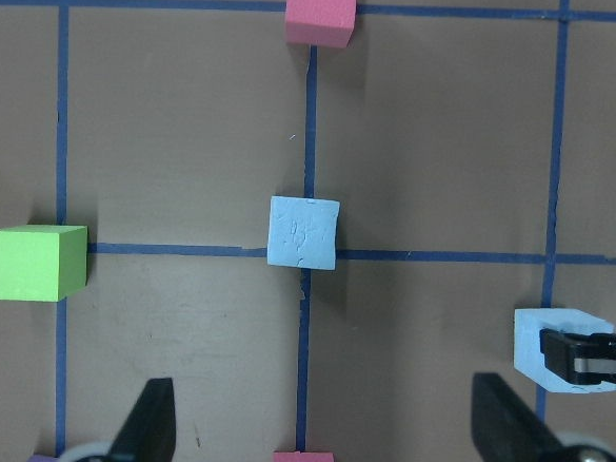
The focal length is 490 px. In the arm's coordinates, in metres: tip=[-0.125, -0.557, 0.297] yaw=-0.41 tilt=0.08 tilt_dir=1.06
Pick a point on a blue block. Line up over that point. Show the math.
Blue block: pixel (301, 241)
Spot straight below the gripper: (296, 267)
Offset right in the image: about 0.005 m
Offset up in the image: about 0.023 m
Image right, in the arm's axes = (cos(yaw), sin(yaw)) = (cos(-0.41), sin(-0.41)) = (0.917, -0.399)
Image up, in the arm's axes = (-sin(yaw), cos(yaw)) = (0.399, 0.917)
Move = offset right * image right + offset up * image up = 0.005 * (0.917, -0.399) + 0.023 * (0.399, 0.917) = (0.014, 0.019) m
Goal = tip + move = (-0.125, -0.557) + (0.014, 0.019) = (-0.111, -0.538) m
Length of the move = sqrt(0.014^2 + 0.019^2) = 0.024 m
Lined up already (within 0.02 m)? 0.024 >= 0.02, so no
